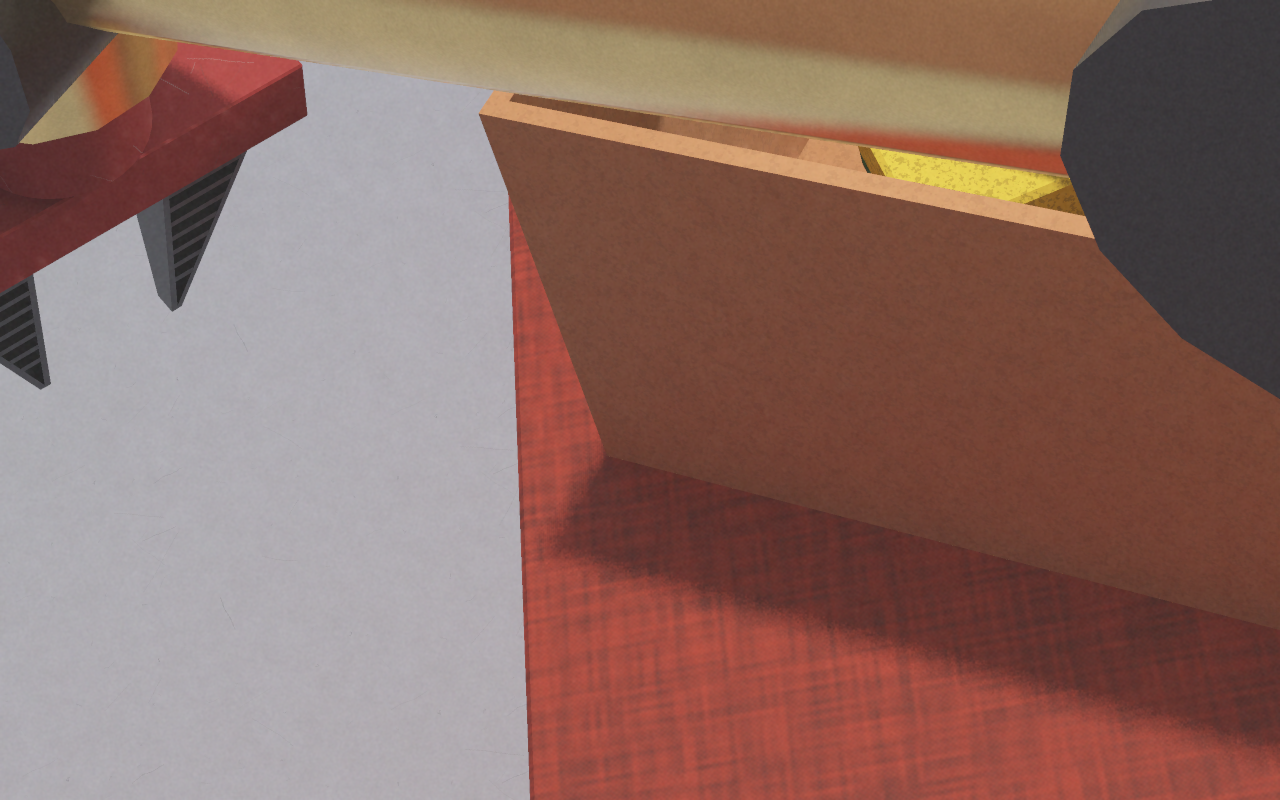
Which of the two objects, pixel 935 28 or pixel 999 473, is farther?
pixel 999 473

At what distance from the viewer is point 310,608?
211.0 centimetres

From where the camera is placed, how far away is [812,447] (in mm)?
958

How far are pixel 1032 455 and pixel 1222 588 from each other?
74mm

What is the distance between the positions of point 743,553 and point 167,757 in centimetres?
114.8

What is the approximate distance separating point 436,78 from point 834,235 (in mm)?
219

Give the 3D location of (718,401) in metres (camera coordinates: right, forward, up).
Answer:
(0.026, 0.962, 0.000)

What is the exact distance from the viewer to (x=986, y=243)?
831 mm

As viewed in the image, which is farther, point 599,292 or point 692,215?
point 599,292

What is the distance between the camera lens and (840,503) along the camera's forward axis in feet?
3.205

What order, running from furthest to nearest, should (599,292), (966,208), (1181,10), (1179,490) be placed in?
(599,292), (1179,490), (966,208), (1181,10)

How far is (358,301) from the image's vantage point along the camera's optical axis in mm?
2299

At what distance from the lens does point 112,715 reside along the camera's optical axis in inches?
82.19

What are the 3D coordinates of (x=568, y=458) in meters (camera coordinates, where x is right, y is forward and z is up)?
(-0.025, 1.027, -0.021)

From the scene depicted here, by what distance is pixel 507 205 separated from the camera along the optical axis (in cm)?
233.0

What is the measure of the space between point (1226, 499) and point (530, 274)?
0.314 metres

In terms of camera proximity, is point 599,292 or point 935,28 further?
point 599,292

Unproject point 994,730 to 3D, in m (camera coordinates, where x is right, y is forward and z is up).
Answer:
(0.111, 0.915, -0.103)

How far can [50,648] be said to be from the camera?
2.141 meters

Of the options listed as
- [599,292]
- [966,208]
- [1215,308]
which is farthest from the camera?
[599,292]

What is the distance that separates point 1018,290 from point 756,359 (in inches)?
4.62

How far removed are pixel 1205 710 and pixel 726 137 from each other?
0.893ft

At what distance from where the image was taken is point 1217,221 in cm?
51.4
